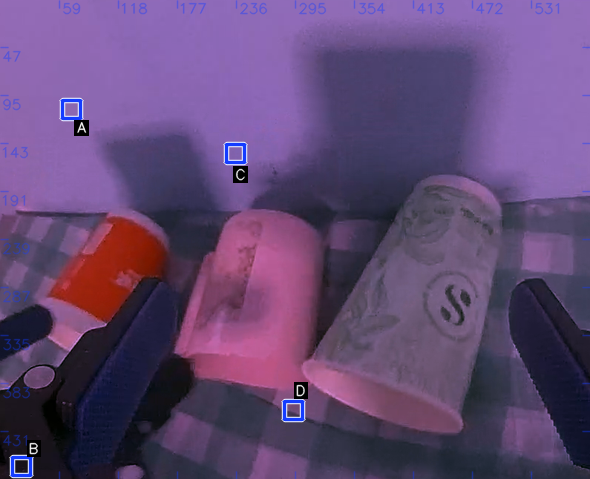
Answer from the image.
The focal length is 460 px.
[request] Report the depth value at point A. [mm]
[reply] 297 millimeters
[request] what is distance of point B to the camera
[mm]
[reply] 56 millimeters
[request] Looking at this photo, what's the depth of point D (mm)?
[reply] 273 millimeters
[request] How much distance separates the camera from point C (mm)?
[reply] 301 millimeters
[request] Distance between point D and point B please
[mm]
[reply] 232 millimeters
